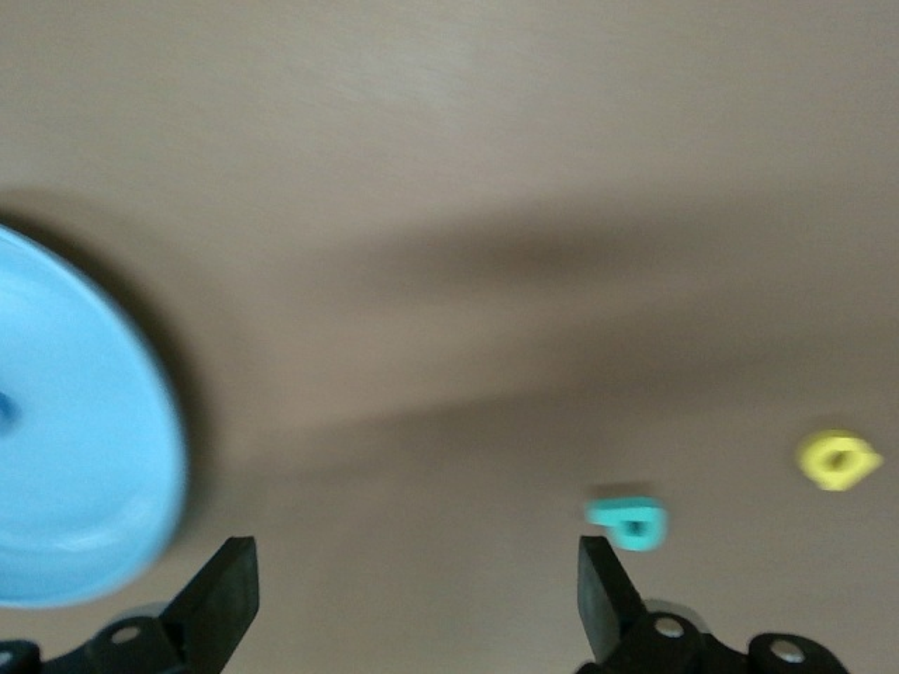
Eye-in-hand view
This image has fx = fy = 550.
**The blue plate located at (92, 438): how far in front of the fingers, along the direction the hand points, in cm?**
9.2 cm.

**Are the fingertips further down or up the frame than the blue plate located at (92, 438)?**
Down.

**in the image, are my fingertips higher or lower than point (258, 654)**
Higher.

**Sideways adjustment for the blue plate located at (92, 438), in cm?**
16.1 cm left.

